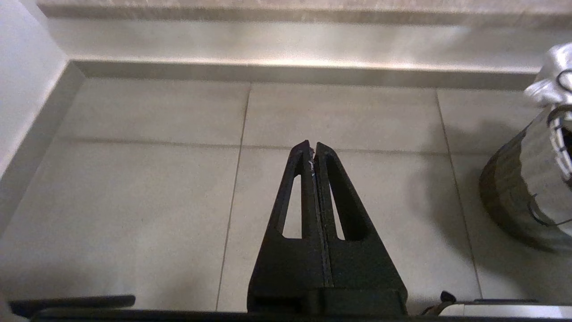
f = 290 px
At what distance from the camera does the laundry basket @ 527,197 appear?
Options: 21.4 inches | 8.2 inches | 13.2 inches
21.4 inches

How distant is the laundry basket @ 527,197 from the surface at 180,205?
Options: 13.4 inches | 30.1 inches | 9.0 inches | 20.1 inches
30.1 inches

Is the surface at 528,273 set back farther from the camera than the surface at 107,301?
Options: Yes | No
Yes

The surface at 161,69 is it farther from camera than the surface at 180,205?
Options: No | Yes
Yes

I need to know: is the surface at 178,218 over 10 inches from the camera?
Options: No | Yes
Yes

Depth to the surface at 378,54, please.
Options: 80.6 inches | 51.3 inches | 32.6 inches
32.6 inches

